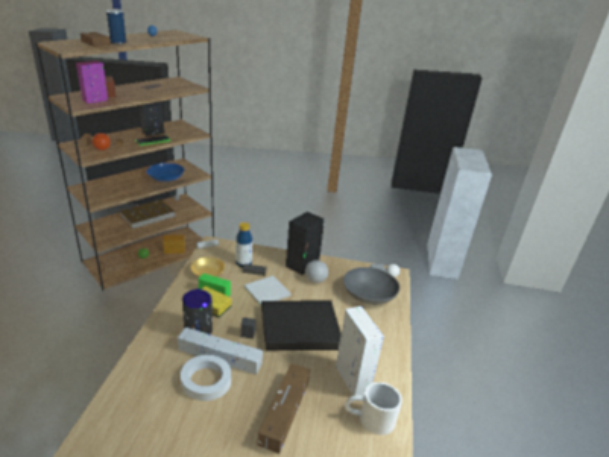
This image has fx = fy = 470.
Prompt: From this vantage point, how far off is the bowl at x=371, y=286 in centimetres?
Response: about 140 cm

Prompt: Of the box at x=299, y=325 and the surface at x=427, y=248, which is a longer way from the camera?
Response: the surface at x=427, y=248

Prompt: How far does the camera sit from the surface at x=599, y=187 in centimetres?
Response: about 226 cm

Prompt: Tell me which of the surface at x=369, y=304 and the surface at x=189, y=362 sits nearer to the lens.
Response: the surface at x=189, y=362

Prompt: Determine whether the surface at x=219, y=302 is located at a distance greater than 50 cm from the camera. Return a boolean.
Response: true

